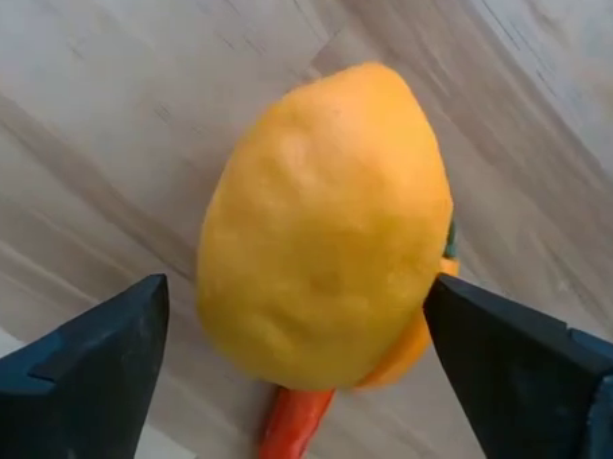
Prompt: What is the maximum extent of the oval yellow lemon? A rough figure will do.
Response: The actual length of the oval yellow lemon is close to 7 centimetres.

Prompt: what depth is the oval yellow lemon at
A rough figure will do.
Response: In camera coordinates, the oval yellow lemon has a depth of 9 centimetres.

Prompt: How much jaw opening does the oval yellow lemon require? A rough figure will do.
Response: Side to side, the width of the oval yellow lemon is about 5 centimetres.

